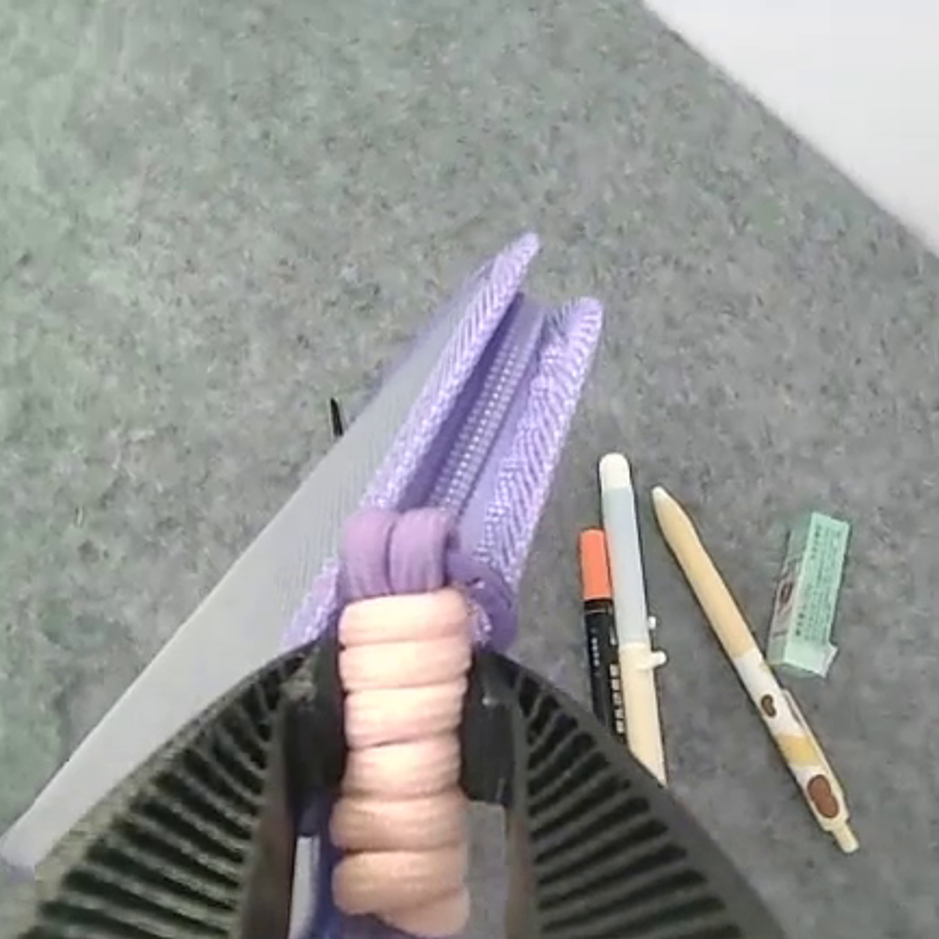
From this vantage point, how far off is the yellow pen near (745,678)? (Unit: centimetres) approx. 34.8 centimetres
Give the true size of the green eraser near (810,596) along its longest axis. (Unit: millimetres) approx. 60 millimetres
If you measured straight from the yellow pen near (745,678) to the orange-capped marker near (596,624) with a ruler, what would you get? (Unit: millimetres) approx. 58 millimetres
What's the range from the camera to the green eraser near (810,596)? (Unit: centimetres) approx. 34.9 centimetres
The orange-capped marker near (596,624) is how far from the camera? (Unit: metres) approx. 0.341 metres
